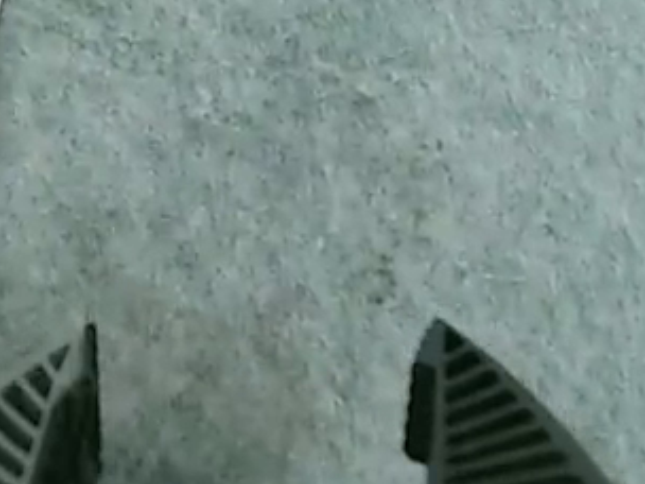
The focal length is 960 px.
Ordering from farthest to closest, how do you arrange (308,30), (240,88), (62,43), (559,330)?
(559,330)
(308,30)
(240,88)
(62,43)

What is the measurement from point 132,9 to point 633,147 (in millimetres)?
213

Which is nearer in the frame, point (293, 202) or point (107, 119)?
point (107, 119)

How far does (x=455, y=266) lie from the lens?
27.1 cm

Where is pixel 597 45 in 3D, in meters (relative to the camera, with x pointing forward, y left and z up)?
(0.365, -0.100, 0.072)

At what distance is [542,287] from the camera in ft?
0.973

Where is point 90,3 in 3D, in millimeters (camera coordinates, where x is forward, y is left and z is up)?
(207, 51, 53)

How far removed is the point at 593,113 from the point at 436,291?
12.1 cm

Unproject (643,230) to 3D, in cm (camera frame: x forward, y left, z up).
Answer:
(34.9, -11.0, 0.4)

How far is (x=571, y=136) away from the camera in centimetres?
33.4

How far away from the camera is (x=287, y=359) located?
0.720 feet

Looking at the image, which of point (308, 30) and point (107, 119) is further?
point (308, 30)

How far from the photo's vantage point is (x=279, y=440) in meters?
0.212

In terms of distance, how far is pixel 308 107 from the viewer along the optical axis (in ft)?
0.812

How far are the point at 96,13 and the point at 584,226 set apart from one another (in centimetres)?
18.3

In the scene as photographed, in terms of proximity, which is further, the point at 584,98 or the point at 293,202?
the point at 584,98

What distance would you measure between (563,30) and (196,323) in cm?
20.6

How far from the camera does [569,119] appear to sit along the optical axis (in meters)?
0.336

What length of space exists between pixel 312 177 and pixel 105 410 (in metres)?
0.086

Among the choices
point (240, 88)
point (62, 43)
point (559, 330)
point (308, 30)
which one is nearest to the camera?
point (62, 43)

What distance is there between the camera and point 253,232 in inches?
8.76

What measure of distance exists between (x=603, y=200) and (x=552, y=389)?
8.0 cm

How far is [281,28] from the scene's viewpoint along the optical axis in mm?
248
